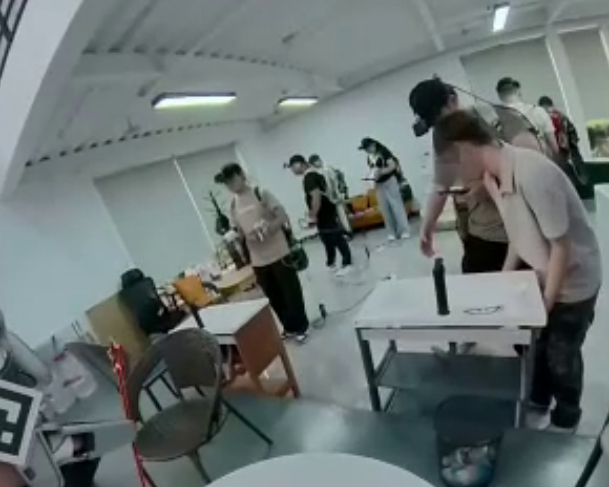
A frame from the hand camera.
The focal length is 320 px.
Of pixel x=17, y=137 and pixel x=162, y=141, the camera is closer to pixel x=17, y=137.
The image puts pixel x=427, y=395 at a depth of 1.56 m.
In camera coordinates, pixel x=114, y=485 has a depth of 1.30 m.
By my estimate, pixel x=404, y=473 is 0.41 m from the camera.
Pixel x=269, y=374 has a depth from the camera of 2.38 m.
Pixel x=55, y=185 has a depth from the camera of 3.40 m.
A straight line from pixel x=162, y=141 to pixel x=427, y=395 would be 5.30 m long.
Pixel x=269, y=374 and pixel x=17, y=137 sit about 2.91 m from each other.
